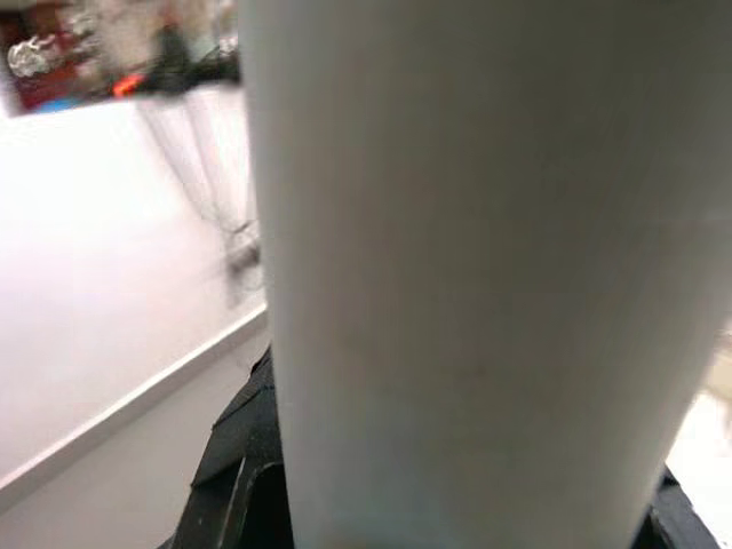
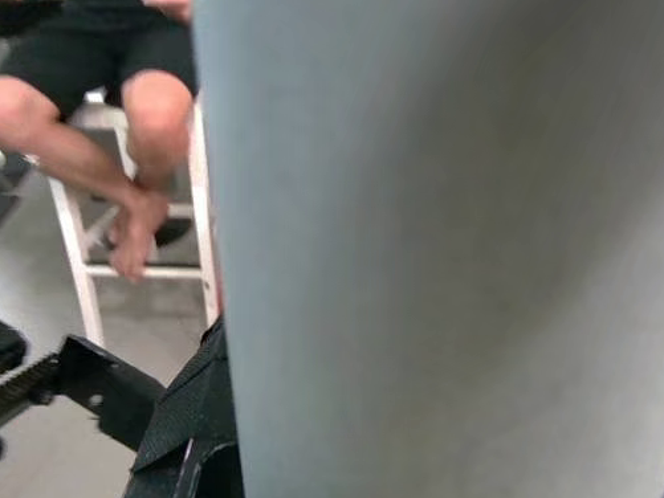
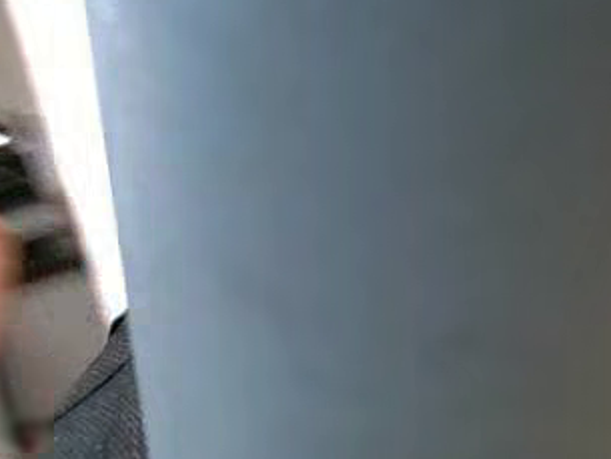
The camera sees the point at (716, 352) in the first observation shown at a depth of 2 inches.
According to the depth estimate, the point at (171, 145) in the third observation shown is 2 inches from the camera.
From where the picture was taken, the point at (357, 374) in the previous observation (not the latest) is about 2 inches away.
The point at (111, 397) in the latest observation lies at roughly 3 inches from the camera.
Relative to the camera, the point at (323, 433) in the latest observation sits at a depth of 2 inches.
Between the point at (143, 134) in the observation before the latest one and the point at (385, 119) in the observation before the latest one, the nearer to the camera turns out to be the point at (385, 119) in the observation before the latest one.
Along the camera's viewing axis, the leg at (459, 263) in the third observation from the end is 2 inches out.
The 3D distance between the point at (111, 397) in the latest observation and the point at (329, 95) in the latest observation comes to 2 inches.
